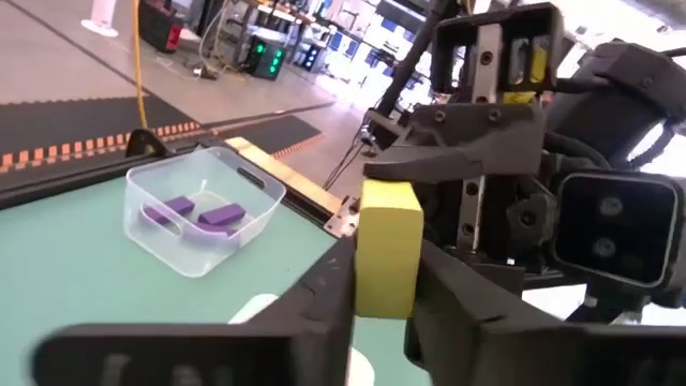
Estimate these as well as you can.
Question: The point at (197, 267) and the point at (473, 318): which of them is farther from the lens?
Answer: the point at (197, 267)

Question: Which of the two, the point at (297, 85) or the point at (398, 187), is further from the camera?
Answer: the point at (297, 85)

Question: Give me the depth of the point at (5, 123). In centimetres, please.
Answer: 172 cm

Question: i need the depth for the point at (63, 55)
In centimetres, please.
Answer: 257 cm

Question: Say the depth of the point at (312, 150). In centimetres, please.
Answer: 336 cm

